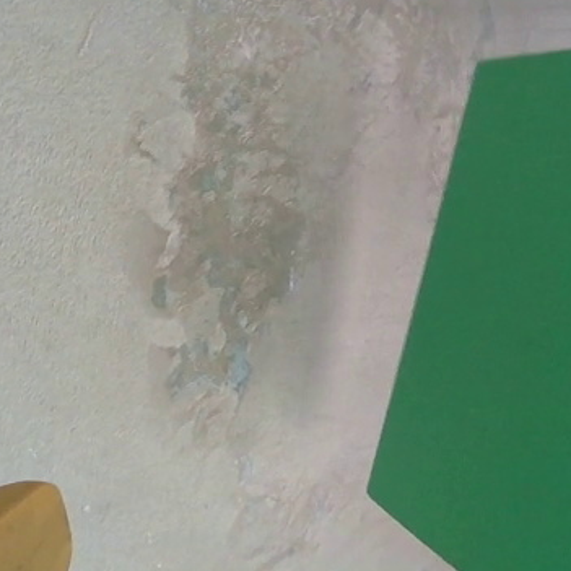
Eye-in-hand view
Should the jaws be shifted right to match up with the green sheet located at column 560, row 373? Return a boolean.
True
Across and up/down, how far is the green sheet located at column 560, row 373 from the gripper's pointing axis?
7.3 centimeters to the right; 4.9 centimeters down.
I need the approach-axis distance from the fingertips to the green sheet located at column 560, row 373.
Roughly 10.2 centimeters.
